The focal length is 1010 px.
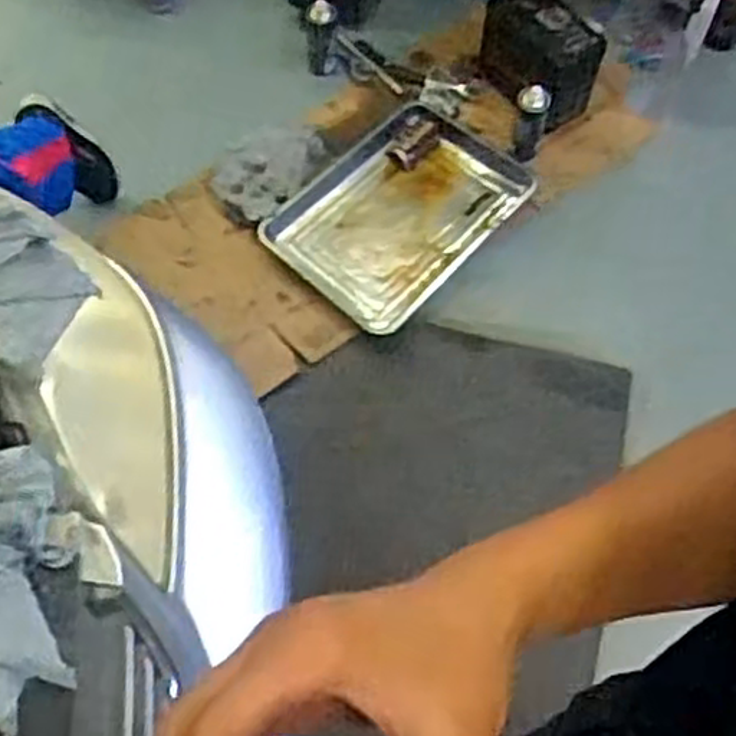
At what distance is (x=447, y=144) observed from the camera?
1.91 m

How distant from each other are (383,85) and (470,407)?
668mm

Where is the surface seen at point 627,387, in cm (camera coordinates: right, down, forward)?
(47.0, 3.3, 185.9)

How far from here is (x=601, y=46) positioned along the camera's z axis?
1.91 m

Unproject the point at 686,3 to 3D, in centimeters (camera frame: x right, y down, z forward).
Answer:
(60.5, -69.4, 190.8)

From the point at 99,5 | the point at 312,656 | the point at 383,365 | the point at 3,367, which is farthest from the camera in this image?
the point at 99,5

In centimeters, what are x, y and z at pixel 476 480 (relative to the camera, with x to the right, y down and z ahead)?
(19.3, 20.0, 182.7)

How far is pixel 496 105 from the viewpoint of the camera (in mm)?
1941

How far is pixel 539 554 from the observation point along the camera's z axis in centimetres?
45.3

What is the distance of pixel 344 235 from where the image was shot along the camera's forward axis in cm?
188.6

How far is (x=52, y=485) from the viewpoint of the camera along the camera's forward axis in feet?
2.74

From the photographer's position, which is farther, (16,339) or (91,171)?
(91,171)

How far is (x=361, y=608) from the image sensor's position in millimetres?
399

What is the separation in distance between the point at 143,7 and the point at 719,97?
136.8 cm

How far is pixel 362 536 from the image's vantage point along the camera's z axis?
1816 mm

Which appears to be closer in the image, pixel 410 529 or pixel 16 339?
pixel 16 339

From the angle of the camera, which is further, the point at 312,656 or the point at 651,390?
the point at 651,390

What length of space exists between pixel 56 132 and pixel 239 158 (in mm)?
377

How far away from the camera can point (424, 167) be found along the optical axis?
75.50 inches

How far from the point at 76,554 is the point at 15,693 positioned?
4.67 inches

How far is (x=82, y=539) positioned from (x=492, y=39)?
138.8cm

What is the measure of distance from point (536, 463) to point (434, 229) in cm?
46.6

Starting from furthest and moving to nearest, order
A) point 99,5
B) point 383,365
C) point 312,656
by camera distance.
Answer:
point 99,5
point 383,365
point 312,656
